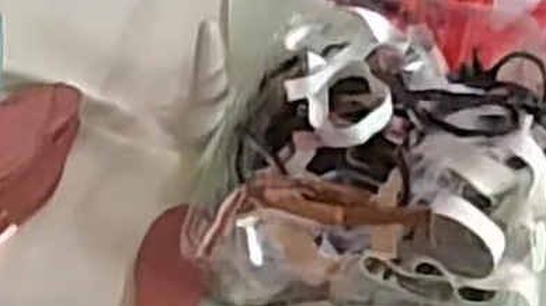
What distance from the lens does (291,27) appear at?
1002mm

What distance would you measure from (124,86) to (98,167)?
0.109 m

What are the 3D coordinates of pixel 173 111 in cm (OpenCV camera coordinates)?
(-10.2, -4.2, 100.4)

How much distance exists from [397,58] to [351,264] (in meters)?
0.284

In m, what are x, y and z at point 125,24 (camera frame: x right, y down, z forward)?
(-0.166, -0.145, 1.103)

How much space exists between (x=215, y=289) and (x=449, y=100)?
0.277 m

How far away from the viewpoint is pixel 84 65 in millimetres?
1043

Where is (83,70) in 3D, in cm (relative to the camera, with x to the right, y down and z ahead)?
(-20.0, -8.7, 103.5)

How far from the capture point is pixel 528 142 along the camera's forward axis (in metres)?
0.865

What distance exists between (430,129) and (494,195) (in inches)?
3.67

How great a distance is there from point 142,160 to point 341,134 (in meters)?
0.209

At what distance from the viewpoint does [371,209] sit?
0.808m

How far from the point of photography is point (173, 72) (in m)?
1.054

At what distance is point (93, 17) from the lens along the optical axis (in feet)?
3.624

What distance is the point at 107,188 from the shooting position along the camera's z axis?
947 millimetres

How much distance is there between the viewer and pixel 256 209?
829mm

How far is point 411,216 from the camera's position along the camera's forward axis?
80.0 cm
